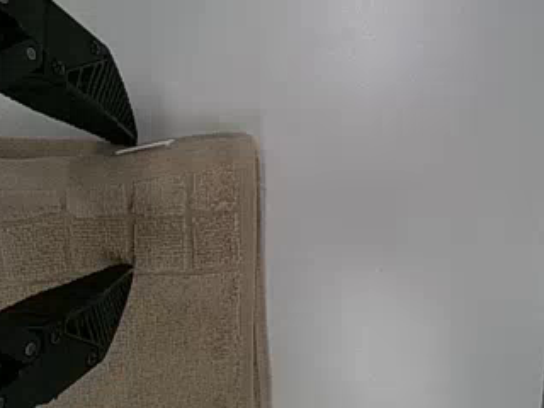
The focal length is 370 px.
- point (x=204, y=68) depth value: 19.6 cm
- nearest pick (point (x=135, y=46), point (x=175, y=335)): point (x=135, y=46)
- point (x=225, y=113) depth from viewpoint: 20.3 cm
